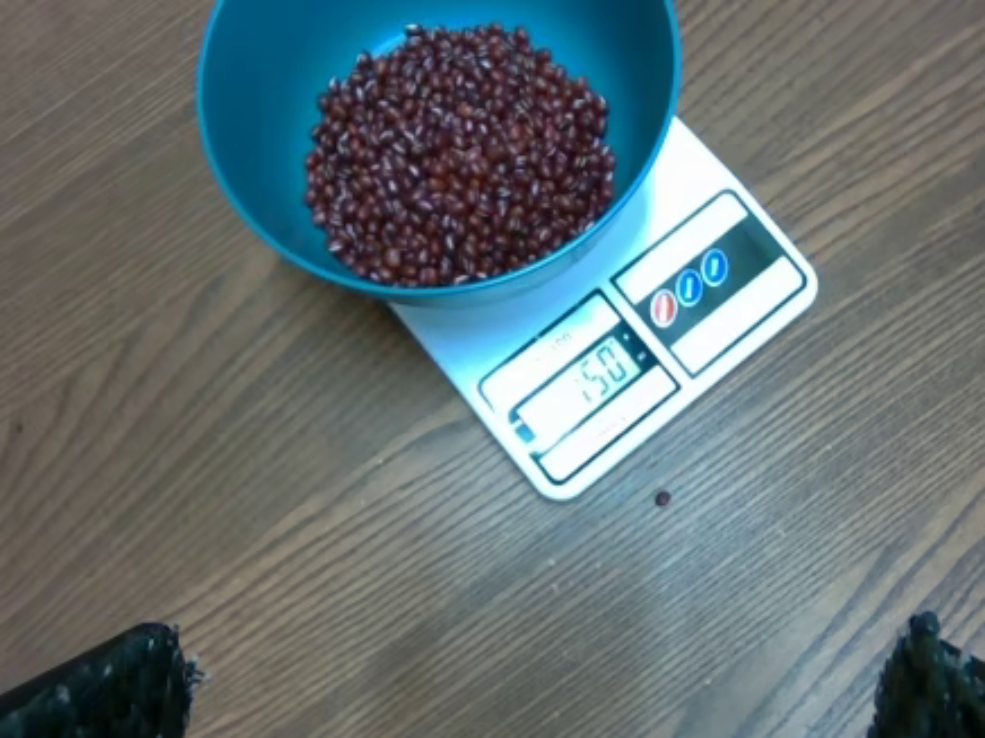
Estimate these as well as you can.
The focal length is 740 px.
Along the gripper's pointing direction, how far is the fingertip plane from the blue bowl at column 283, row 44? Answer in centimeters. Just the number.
25.2
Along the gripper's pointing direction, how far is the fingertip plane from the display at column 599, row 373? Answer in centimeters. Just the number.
21.5
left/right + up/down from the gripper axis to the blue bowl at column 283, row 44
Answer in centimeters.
left: 10.4 / up: 7.5
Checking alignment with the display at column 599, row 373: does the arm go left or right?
right
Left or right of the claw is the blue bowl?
left
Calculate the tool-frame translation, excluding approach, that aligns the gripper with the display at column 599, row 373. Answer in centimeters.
right: 2.3 / down: 5.1
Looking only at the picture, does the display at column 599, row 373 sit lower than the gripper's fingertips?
no
